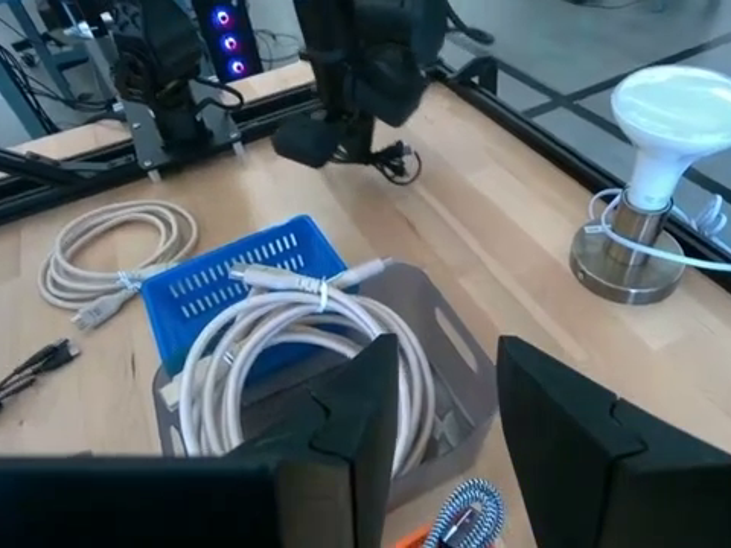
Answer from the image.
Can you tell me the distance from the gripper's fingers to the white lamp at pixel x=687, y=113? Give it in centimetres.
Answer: 31.3 centimetres
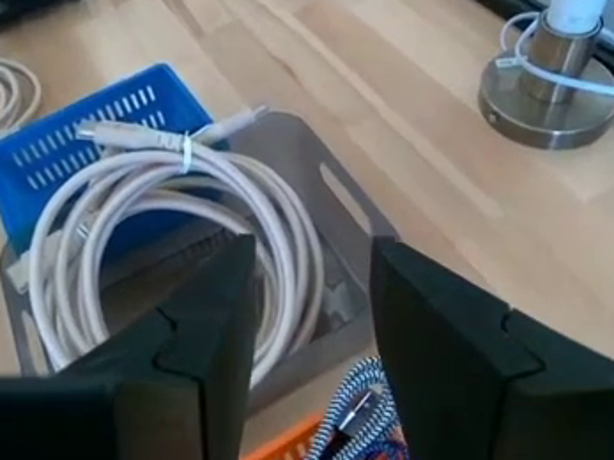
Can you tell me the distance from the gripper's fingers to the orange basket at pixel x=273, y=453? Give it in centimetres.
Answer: 19.0 centimetres
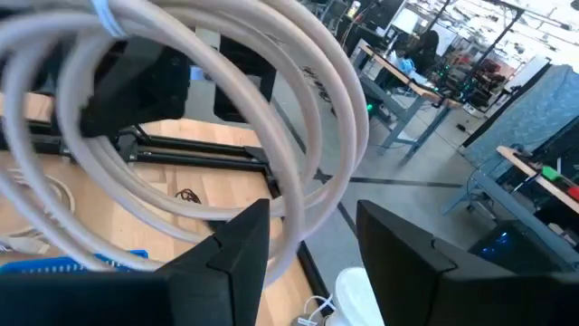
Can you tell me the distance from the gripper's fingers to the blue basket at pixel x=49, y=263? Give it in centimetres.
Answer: 40.5 centimetres
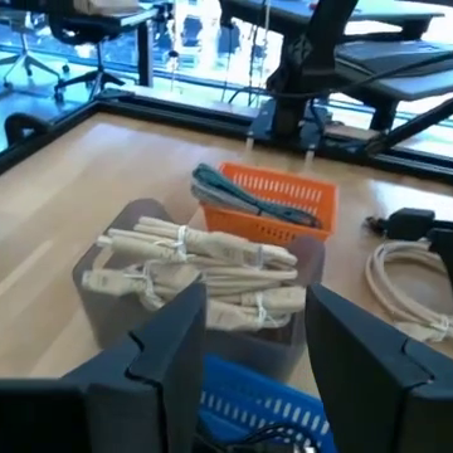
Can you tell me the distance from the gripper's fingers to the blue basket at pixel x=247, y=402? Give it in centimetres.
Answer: 21.1 centimetres
